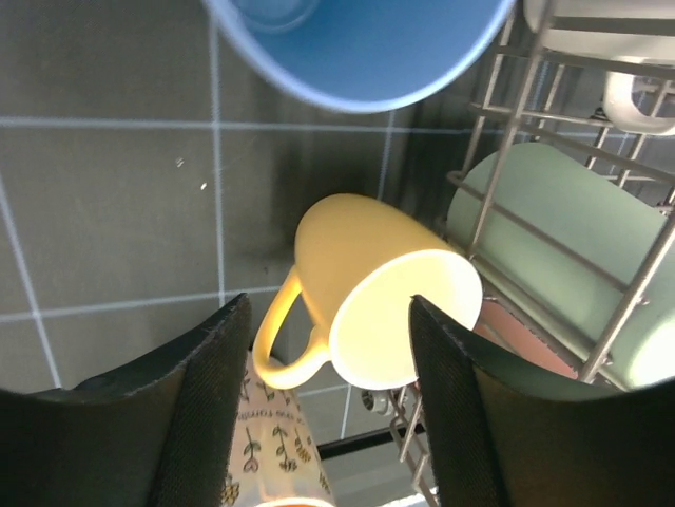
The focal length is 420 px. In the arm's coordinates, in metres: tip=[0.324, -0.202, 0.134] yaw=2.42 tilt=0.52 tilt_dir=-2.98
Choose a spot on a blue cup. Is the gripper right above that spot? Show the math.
Blue cup: at (360, 42)
Where the gripper would land: (261, 198)
Offset right in the picture ~ 0.026 m
Offset up in the picture ~ 0.084 m
Picture right, in the arm's axes = (cos(yaw), sin(yaw)) = (cos(2.42), sin(2.42)) = (-0.751, 0.661)
Picture up, in the arm's axes = (-sin(yaw), cos(yaw)) = (-0.661, -0.751)
Move = offset right * picture right + offset up * picture up = 0.026 * (-0.751, 0.661) + 0.084 * (-0.661, -0.751) = (-0.075, -0.046) m
Goal = tip + move = (0.324, -0.202) + (-0.075, -0.046) = (0.249, -0.248) m
Distance to move = sqrt((-0.075)**2 + (-0.046)**2) = 0.088 m
Lined up (within 0.02 m)? 0.088 >= 0.02, so no
